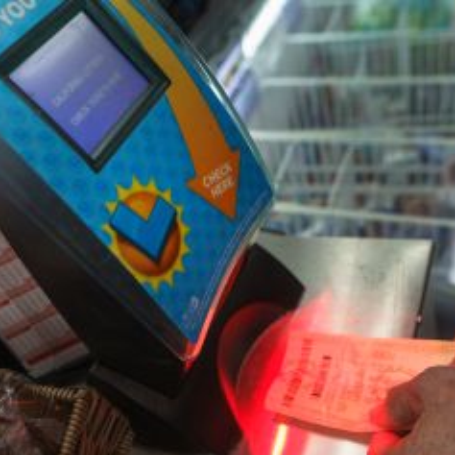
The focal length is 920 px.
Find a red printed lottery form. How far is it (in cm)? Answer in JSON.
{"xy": [348, 377], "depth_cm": 50.6}
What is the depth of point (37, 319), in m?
0.536
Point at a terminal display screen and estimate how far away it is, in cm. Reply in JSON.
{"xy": [83, 85], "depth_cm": 40.6}
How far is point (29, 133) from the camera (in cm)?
38.2
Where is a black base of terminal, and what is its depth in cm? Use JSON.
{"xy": [204, 381], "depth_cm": 49.0}
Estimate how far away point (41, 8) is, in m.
0.393
